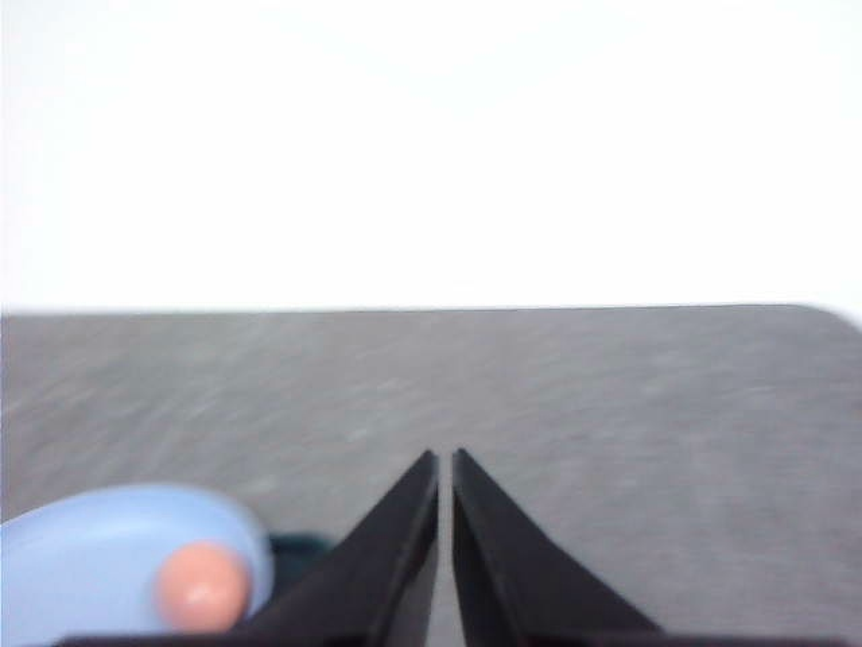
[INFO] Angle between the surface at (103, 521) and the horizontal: 44°
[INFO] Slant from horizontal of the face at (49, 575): 9°
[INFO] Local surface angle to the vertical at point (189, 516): 43°
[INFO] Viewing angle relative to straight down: 66°
